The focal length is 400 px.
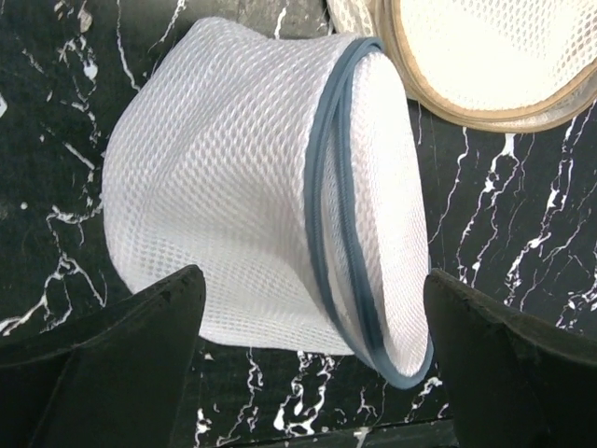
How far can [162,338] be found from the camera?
107 mm

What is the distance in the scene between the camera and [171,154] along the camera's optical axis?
16.7 cm

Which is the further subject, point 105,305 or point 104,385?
point 105,305

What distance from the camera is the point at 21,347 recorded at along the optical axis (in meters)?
0.081

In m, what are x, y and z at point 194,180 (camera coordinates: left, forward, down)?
(0.040, 0.159, -0.017)

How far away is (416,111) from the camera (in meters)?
0.250

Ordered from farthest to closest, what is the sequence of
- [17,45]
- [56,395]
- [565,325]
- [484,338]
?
[565,325], [17,45], [484,338], [56,395]

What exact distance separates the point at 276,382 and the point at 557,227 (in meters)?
0.263

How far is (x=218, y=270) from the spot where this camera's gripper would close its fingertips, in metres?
0.060

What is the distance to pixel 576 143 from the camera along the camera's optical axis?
0.954 feet

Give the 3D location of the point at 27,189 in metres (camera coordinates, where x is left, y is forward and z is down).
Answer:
(0.142, 0.218, -0.018)

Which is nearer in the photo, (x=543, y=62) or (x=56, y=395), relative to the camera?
(x=56, y=395)

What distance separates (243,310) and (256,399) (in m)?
0.144

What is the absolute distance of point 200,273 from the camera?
0.142 meters

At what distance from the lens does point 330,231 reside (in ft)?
0.426

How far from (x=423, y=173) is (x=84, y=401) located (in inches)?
9.55

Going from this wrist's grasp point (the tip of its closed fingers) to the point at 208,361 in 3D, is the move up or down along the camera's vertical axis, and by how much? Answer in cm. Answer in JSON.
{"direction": "down", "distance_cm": 8.1}

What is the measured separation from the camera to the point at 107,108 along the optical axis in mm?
211

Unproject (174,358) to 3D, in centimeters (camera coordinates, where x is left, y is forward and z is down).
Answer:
(3.5, 11.6, 3.9)

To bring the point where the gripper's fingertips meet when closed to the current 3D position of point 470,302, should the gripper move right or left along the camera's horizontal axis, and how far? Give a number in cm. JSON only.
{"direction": "right", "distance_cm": 4.0}

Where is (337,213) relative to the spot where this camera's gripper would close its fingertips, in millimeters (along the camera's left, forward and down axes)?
(-7, -22, -23)

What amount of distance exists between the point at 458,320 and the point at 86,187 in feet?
0.666

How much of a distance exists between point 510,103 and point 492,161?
0.168 ft

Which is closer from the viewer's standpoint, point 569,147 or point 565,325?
point 569,147

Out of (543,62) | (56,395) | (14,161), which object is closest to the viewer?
(56,395)

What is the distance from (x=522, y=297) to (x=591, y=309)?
10.0cm

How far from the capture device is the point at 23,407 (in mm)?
59
